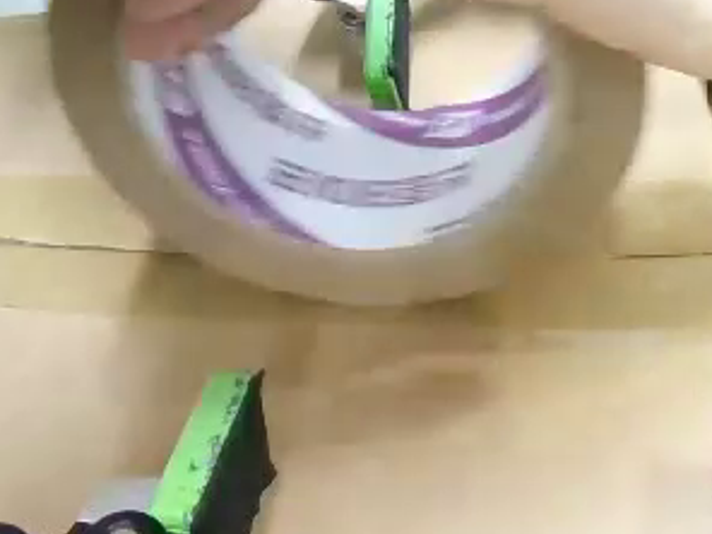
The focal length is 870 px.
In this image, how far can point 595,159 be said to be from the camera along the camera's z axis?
152 mm

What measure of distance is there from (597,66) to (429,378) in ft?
0.236

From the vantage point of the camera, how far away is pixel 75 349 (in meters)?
0.185

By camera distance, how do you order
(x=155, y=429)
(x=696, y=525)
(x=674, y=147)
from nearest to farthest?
(x=696, y=525) < (x=155, y=429) < (x=674, y=147)

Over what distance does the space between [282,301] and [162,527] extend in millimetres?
93

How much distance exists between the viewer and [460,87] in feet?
0.809

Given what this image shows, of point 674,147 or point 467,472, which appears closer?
point 467,472

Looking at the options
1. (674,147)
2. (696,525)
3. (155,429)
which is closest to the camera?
(696,525)

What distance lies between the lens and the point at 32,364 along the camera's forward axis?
183 millimetres

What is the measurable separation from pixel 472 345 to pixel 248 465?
0.199 feet

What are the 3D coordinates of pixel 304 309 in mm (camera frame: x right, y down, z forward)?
(-12, 10, 196)

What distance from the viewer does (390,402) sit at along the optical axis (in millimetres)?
172

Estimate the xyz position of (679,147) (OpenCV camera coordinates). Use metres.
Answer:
(0.084, -0.030, 0.215)

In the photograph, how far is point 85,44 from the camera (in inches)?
5.73

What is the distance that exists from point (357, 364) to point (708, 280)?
0.081 metres

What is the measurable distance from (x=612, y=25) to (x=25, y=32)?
10.02 inches

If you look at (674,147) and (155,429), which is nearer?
(155,429)

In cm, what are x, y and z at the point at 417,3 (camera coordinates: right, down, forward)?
(2.0, -8.8, 28.2)

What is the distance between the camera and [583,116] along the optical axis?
14.6cm

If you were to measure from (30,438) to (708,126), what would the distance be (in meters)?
0.184

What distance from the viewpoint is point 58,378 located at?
7.06 inches

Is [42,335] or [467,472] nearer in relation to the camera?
[467,472]

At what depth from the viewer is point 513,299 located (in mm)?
191
